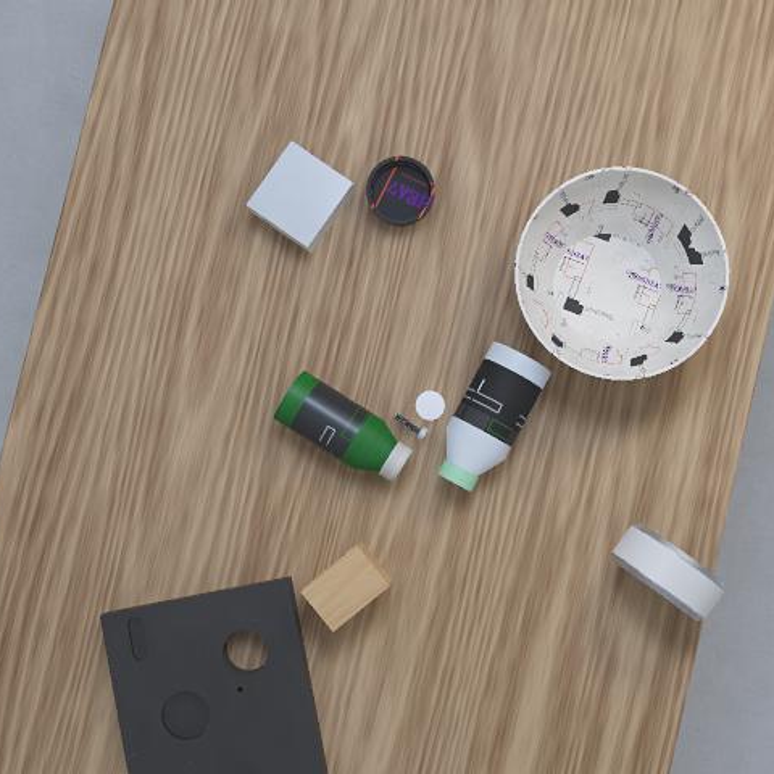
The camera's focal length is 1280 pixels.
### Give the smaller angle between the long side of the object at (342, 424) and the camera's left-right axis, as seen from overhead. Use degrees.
Roughly 32 deg.

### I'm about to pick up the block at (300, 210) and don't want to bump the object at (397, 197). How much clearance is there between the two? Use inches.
Roughly 0.4 inches.

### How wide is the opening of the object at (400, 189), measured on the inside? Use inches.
Roughly 1.9 inches.

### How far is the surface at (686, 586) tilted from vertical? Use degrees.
Roughly 78 deg.

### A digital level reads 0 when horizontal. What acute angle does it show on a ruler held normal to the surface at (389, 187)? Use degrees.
Roughly 90 deg.

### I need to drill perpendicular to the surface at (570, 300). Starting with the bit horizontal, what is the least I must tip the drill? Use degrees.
Roughly 90 deg.

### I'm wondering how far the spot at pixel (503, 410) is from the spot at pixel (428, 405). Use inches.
Roughly 3.0 inches.

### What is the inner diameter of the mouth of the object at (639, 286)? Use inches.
Roughly 6.1 inches.

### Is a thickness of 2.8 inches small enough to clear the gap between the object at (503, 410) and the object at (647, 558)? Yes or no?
Yes.

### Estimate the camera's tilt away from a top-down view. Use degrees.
Roughly 3 deg.

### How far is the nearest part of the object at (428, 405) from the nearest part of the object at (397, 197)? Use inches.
Roughly 5.2 inches.

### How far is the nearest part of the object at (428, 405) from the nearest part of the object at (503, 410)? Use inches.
Roughly 0.6 inches.

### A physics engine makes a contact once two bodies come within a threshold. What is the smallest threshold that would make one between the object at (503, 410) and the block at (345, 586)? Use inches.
Roughly 3.2 inches.

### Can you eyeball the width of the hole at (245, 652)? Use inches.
Roughly 1.4 inches.

